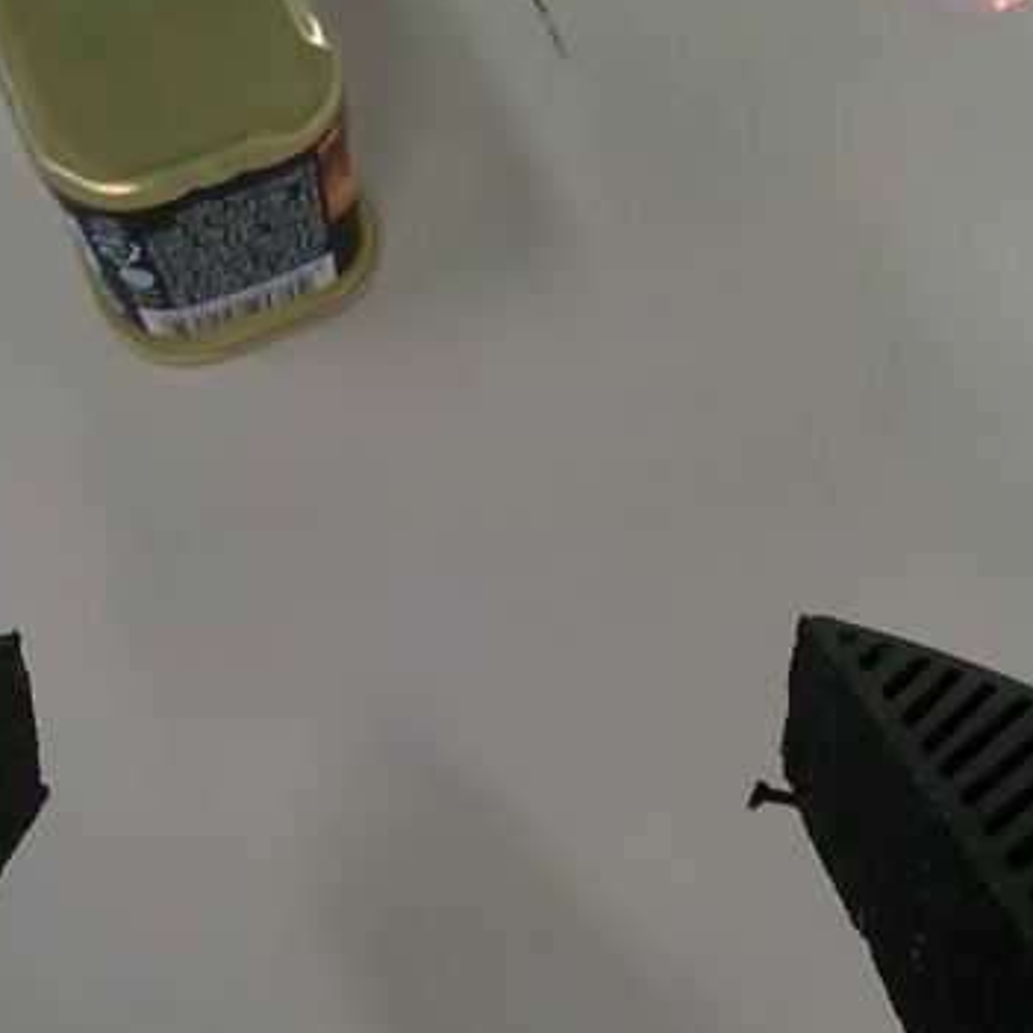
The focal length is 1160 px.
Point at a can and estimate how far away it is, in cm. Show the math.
Location: (172, 89)
Edge pixels: (46, 180), (341, 62)
Span in pixels = sqrt((341 - 46)^2 + (180 - 62)^2) = 318 px
Physical span: about 4.9 cm
Distance from the camera = focal length * physical span / span in pixels = 1160 * 4.9 / 318 = 17.9 cm
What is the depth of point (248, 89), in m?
0.179
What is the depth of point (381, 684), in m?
0.210
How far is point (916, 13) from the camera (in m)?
0.242
